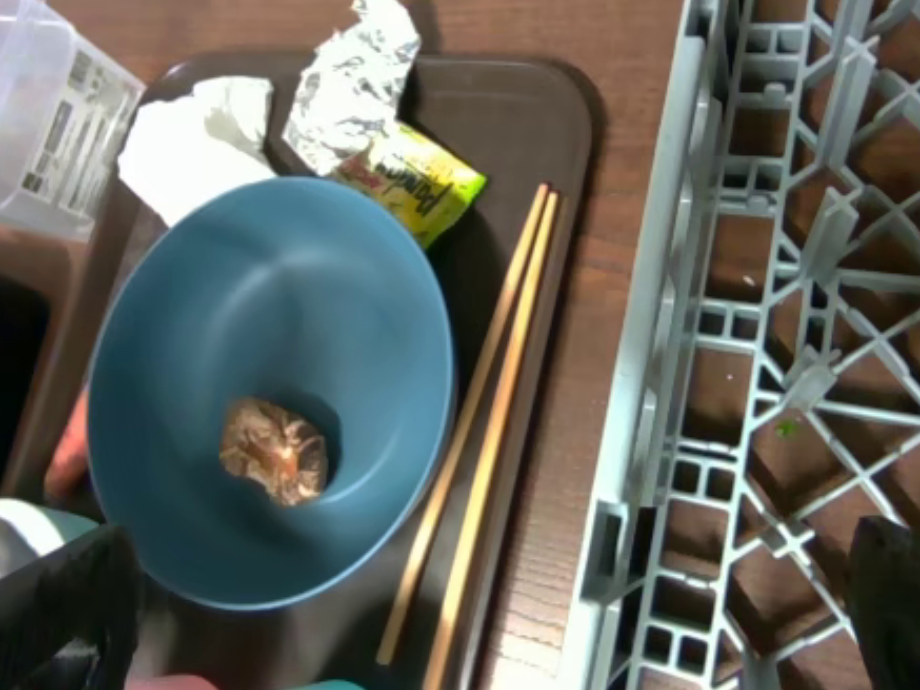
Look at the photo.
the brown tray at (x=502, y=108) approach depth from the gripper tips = 0.306 metres
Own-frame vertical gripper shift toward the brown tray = Up
